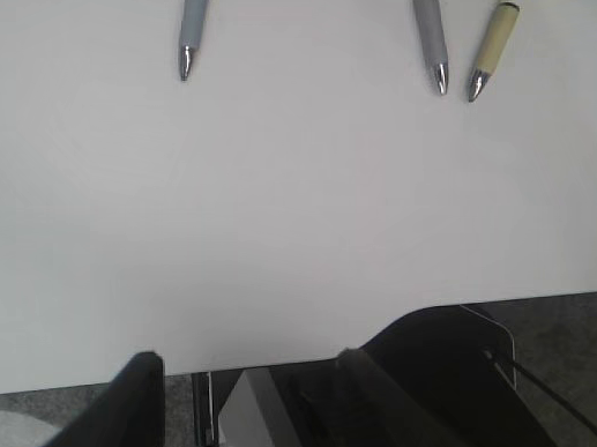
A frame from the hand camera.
Q1. With left and right reversed by mistake, which of the beige pen at x=504, y=21 or the grey pen at x=193, y=13 would be picked as 'the one on the right'?
A1. the grey pen

Q2. If a robot that mixes up left and right were told to grab the one on the right in this view, which of the grey pen at x=193, y=13 or the beige pen at x=504, y=21 would it grab?
A2. the grey pen

